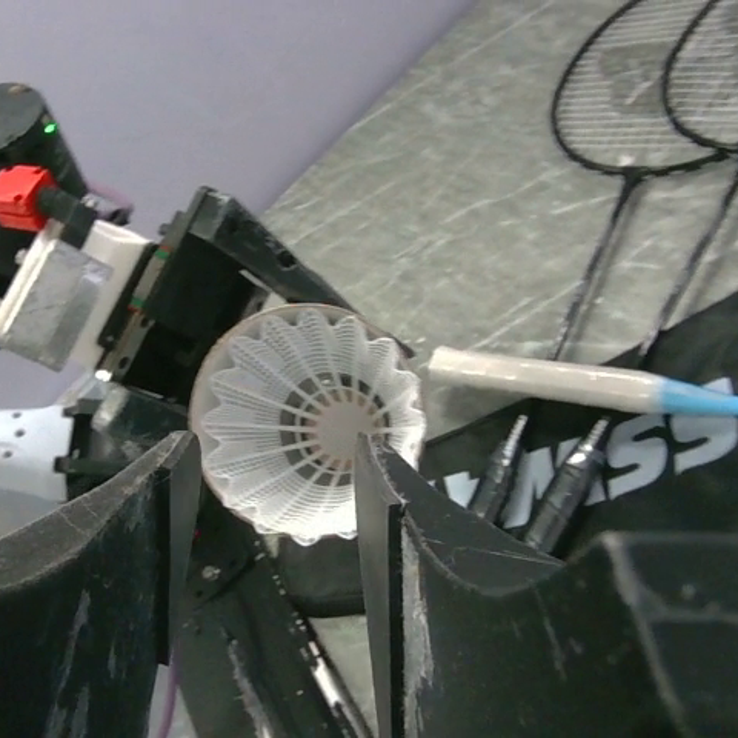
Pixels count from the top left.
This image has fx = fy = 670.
How far does the shuttlecock sit to either side of the jaws (cm)? Leave out the unit. Use signs: + is right. -> 0.7
How far ahead, along the approach direction, is the shuttlecock from the gripper fingers (cm)? Leave out the unit. -> 4.1
